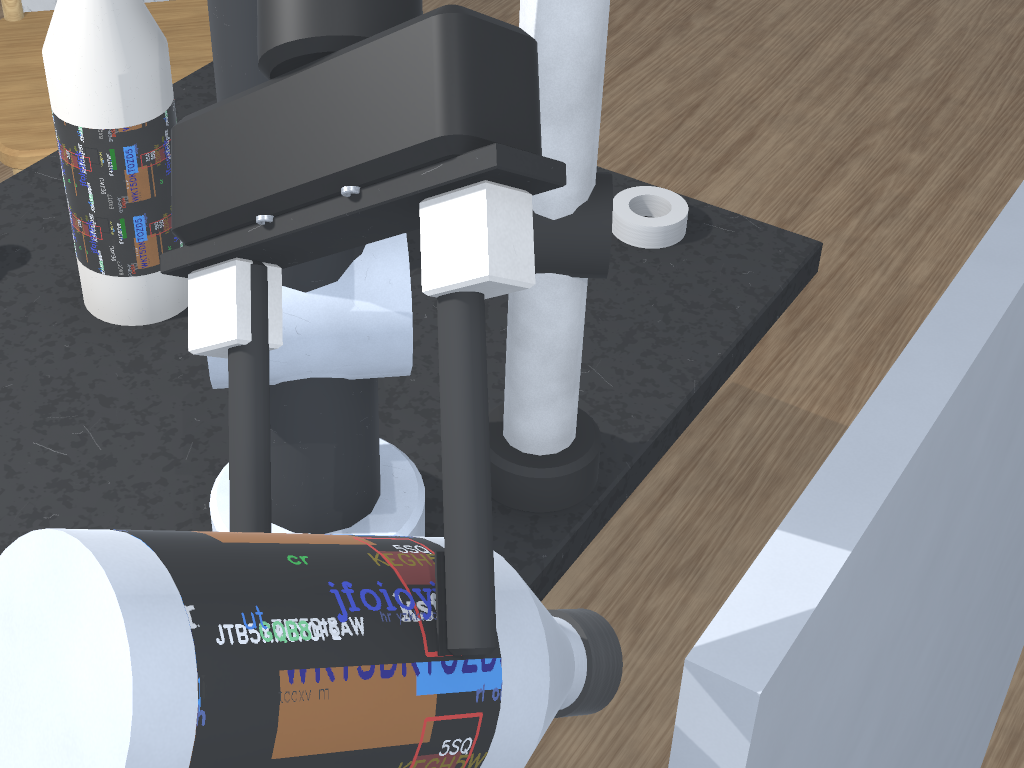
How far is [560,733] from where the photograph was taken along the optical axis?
6.080ft

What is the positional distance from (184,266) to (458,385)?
0.358 ft

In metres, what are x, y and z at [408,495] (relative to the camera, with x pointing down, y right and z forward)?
(0.063, -0.058, 0.874)

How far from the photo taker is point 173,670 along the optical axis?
0.31 m

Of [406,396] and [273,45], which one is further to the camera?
[406,396]

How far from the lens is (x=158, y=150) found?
3.218 ft

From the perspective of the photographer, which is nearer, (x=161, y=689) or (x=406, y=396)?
(x=161, y=689)

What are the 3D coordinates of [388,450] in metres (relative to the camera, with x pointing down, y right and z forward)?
(0.039, -0.072, 0.904)

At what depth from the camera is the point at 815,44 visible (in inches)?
130.68

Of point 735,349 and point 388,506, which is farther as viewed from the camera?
point 735,349

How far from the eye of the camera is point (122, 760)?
299 mm

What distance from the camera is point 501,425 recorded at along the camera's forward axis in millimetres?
925

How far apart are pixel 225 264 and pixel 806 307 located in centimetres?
221.0

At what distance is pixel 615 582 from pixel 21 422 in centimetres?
119.6

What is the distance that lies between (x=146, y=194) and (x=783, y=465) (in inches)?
56.03

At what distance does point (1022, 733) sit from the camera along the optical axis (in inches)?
73.89

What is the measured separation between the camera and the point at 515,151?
0.35m
